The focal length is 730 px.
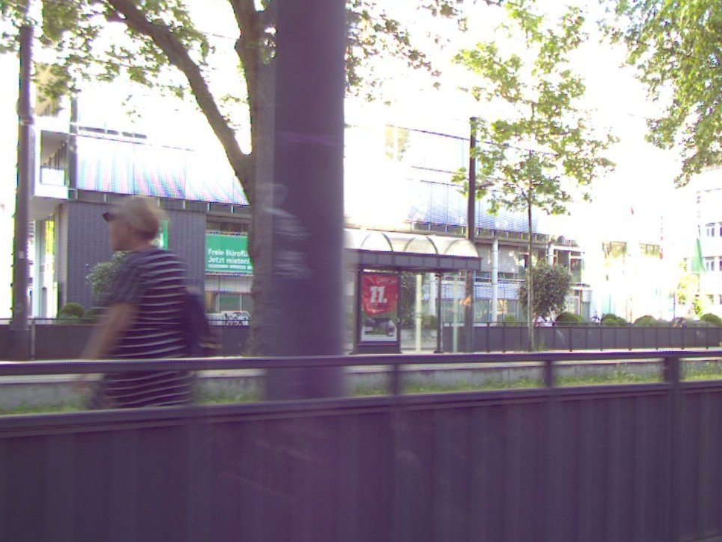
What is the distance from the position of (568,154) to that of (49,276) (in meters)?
28.2

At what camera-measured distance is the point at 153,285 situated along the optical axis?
308cm

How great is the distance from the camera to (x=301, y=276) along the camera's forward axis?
2440mm

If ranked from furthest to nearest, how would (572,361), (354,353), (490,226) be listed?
(490,226) > (572,361) > (354,353)

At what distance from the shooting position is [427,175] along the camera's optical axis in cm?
4830

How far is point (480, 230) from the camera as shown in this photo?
52521 mm

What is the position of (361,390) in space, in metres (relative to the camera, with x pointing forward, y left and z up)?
(11.66, 0.00, -1.83)

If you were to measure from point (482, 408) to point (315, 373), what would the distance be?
820cm

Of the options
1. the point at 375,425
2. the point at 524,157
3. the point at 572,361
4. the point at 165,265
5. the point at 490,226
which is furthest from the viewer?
the point at 490,226

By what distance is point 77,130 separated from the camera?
120 feet

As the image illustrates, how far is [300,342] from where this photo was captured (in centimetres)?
243

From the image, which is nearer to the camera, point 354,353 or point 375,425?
point 354,353

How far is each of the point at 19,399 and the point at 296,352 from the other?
9560 millimetres

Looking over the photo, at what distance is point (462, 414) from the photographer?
9.21m

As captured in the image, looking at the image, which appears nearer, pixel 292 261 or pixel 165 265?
pixel 292 261

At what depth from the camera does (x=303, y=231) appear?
2476mm

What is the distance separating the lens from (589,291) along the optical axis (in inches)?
2310

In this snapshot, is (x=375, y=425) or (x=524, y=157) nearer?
(x=375, y=425)

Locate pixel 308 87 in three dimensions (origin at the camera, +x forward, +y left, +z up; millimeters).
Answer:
(2485, 180, 588)

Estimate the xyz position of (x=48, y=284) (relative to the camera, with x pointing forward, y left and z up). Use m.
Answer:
(38.17, 16.35, -0.69)

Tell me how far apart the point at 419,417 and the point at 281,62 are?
7.08m

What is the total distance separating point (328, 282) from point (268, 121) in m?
0.56

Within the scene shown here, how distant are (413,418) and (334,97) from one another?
6836mm
